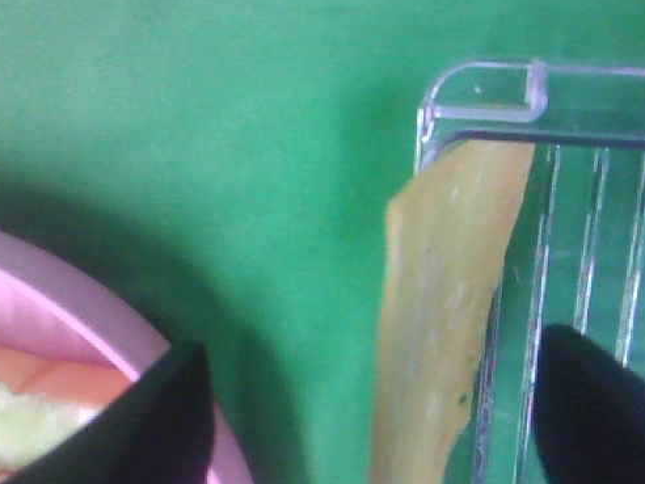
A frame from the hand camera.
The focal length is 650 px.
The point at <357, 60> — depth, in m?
0.166
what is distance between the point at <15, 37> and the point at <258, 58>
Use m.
0.071
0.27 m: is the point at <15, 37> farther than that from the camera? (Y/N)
N
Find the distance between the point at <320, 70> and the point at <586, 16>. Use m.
0.066
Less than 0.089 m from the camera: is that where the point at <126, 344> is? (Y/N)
N
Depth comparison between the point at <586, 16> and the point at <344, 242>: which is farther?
point at <344, 242>
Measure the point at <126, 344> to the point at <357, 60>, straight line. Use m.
0.091
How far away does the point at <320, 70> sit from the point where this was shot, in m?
0.169
